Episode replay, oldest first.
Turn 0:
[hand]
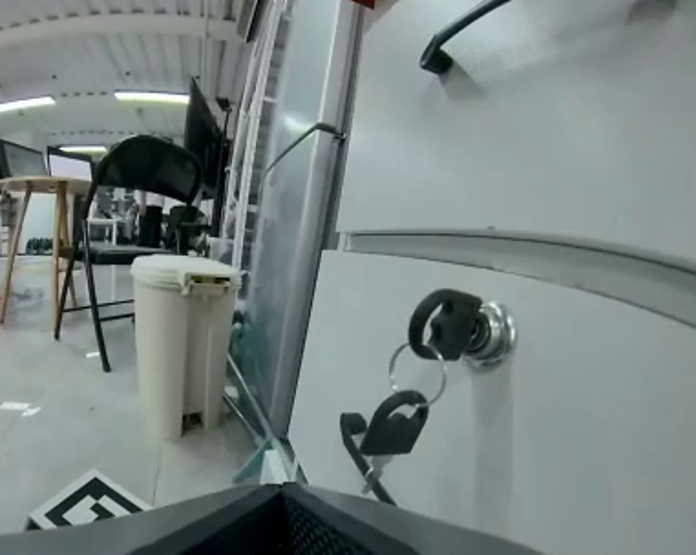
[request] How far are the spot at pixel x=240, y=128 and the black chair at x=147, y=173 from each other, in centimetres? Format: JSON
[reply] {"result_cm": 118.8}
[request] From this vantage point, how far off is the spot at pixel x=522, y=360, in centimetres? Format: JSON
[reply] {"result_cm": 7.7}
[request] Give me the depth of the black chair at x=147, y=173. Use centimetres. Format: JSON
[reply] {"result_cm": 78.6}
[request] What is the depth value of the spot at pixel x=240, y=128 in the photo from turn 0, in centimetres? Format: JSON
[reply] {"result_cm": 177.1}
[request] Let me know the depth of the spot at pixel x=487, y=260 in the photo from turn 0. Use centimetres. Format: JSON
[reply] {"result_cm": 11.2}
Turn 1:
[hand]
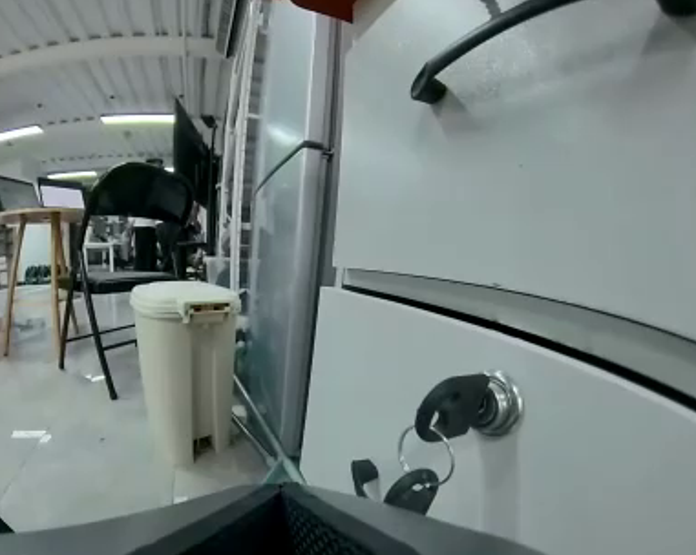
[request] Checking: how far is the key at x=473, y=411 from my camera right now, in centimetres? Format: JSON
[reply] {"result_cm": 7.1}
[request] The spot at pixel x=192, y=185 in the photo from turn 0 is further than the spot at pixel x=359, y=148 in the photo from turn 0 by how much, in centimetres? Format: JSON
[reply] {"result_cm": 79.8}
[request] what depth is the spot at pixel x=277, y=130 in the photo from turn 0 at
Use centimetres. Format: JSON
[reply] {"result_cm": 77.3}
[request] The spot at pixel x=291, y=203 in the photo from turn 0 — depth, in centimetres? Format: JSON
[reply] {"result_cm": 55.5}
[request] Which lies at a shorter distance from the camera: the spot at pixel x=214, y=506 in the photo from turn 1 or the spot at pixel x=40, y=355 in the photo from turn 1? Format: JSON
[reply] {"result": "spot at pixel x=214, y=506 in the photo from turn 1"}
